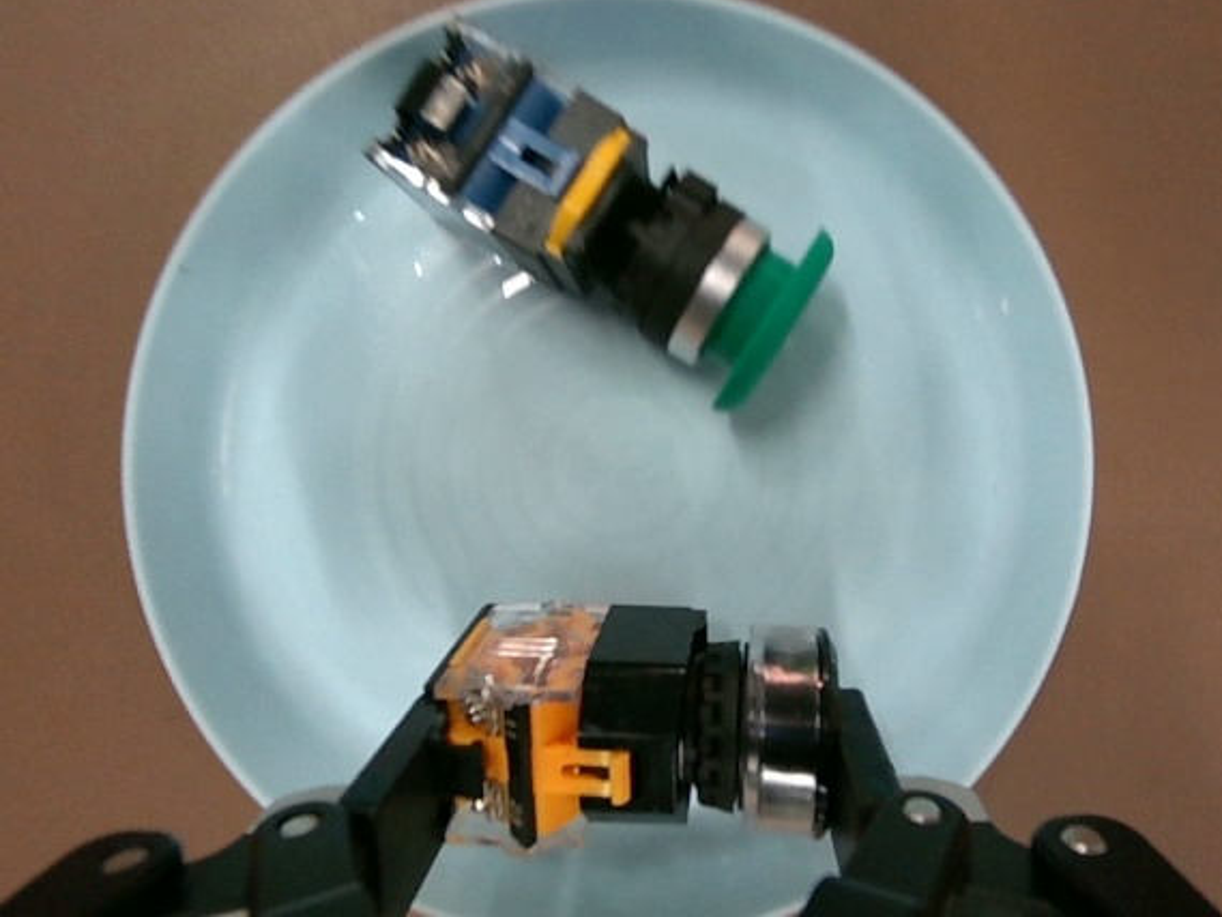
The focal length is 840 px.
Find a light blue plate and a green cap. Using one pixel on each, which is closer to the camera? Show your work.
Light blue plate: pixel (280, 445), depth ≈ 17.1 cm
Green cap: pixel (772, 323), depth ≈ 14.1 cm
Compare the depths: 14.1 < 17.1
Closer to the camera: green cap
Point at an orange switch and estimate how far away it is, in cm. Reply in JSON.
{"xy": [623, 724], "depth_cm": 12.4}
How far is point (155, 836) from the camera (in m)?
0.11
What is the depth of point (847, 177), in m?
0.17
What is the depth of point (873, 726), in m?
0.14
